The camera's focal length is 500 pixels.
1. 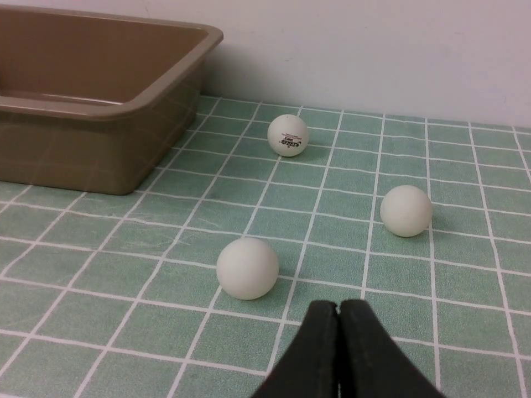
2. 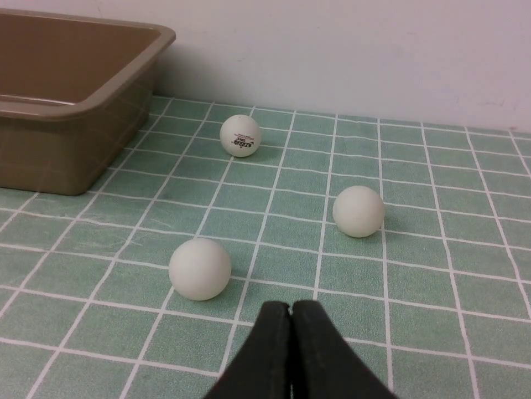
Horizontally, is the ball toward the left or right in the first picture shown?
Right

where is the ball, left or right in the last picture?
Right

